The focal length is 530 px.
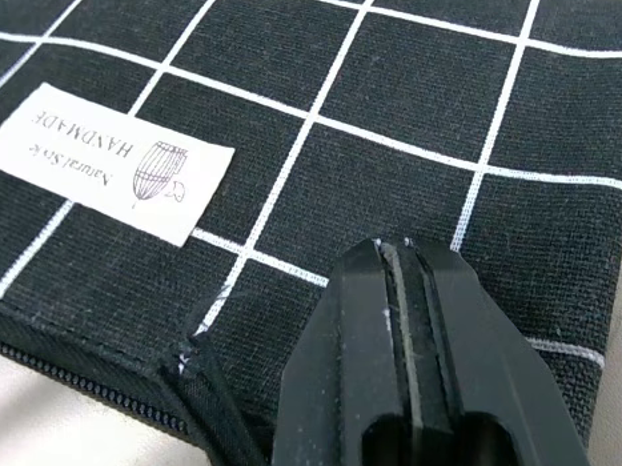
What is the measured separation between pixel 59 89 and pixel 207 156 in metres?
0.051

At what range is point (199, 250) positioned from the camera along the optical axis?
0.367 feet

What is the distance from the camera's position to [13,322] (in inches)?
4.29

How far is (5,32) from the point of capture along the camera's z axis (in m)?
0.160

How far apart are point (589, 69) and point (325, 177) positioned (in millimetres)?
68

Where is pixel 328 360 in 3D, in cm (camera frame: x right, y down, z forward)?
(0.2, 1.6, 6.6)

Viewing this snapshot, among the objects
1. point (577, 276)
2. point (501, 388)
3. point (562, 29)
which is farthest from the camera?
point (562, 29)

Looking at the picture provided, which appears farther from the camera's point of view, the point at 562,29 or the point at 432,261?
the point at 562,29

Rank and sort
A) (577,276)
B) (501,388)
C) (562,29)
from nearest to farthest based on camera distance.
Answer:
(501,388), (577,276), (562,29)

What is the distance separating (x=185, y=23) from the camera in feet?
0.479

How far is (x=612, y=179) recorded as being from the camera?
10.3 cm

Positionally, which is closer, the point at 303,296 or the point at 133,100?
the point at 303,296

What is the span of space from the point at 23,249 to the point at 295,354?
79 mm

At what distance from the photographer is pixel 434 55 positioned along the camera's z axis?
0.127 m

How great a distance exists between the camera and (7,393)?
139 mm

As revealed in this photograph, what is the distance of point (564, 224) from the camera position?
3.94 inches

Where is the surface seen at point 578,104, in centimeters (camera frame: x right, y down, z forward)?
(6.1, -2.9, 11.4)

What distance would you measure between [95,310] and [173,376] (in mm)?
27

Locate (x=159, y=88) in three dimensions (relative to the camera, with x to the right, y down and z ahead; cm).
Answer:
(-3.9, -3.7, 13.5)

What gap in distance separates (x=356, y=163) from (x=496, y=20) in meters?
0.056

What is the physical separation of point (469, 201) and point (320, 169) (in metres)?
0.033

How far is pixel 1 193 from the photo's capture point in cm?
12.7

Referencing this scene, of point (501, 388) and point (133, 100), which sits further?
point (133, 100)
